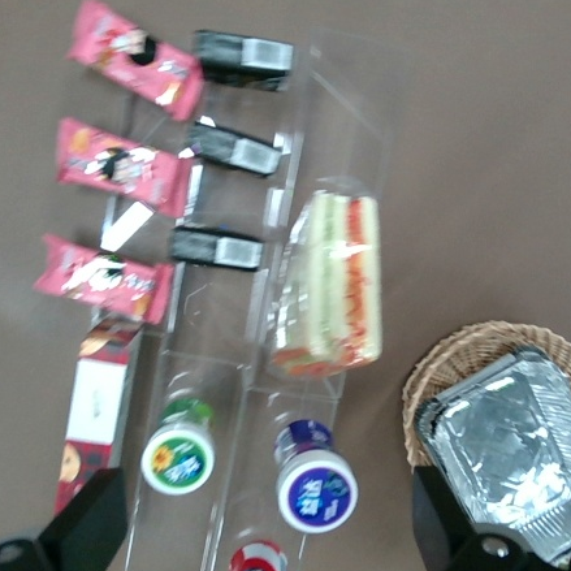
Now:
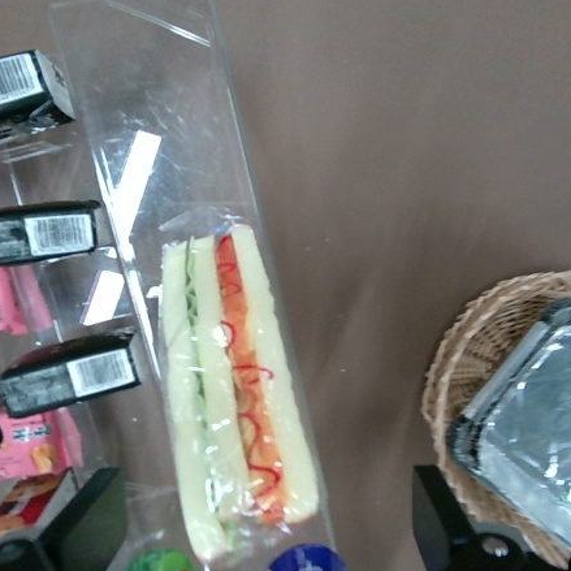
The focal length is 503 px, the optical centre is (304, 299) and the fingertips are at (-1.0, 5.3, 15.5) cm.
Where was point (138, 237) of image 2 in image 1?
[301, 180]
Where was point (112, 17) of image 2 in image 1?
[357, 50]
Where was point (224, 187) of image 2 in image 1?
[366, 171]
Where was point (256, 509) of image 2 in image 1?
[346, 342]
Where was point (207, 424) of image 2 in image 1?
[329, 291]
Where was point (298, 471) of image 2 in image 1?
[374, 334]
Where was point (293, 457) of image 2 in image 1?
[373, 326]
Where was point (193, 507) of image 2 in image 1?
[315, 326]
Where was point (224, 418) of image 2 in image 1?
[339, 292]
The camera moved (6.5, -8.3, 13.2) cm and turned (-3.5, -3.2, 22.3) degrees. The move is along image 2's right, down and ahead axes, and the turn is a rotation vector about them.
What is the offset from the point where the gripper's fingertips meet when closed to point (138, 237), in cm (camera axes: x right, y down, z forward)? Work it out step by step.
In image 1: (301, 180)
Lens distortion: small
With the camera's turn undone = (301, 180) rotated by (3.5, 3.2, -22.3) degrees = (277, 153)
Disparity in x = 277 - 138 = 139 px
Pixels from centre = 277 - 304 = -27 px
Depth = (focal length * move right - pixels from centre * move ahead) / disparity = (503 * 6.5 - (-27) * 13.2) / 139 = (3269.5 - (-356.4)) / 139 = 3625.9 / 139 = 26.1 cm
Right of the camera = (x - centre x) * depth / focal length = (138 - 304) * 26.1 / 503 = -8.6 cm
Down from the camera = (y - centre y) * depth / focal length = (237 - 299) * 26.1 / 503 = -3.2 cm
Offset = (right, down, depth) - fingertips = (-8.6, -3.2, 26.1) - (-1.0, 5.3, 15.5) = (-7.6, -8.5, 10.6) cm
Would the fingertips close on that exact spot? no
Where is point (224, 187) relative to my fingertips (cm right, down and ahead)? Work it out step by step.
In image 1: (366, 171)
Lens distortion: small
With the camera's turn undone = (366, 171) rotated by (3.5, 3.2, -22.3) degrees = (335, 118)
Disparity in x = 335 - 224 = 111 px
Pixels from centre = 335 - 304 = 31 px
Depth = (focal length * move right - pixels from centre * move ahead) / disparity = (503 * 6.5 - 31 * 13.2) / 111 = (3269.5 - 409.2) / 111 = 2860.3 / 111 = 25.8 cm
Right of the camera = (x - centre x) * depth / focal length = (224 - 304) * 25.8 / 503 = -4.1 cm
Down from the camera = (y - centre y) * depth / focal length = (187 - 299) * 25.8 / 503 = -5.7 cm
Offset = (right, down, depth) - fingertips = (-4.1, -5.7, 25.8) - (-1.0, 5.3, 15.5) = (-3.1, -11.0, 10.3) cm
Would the fingertips close on that exact spot? no
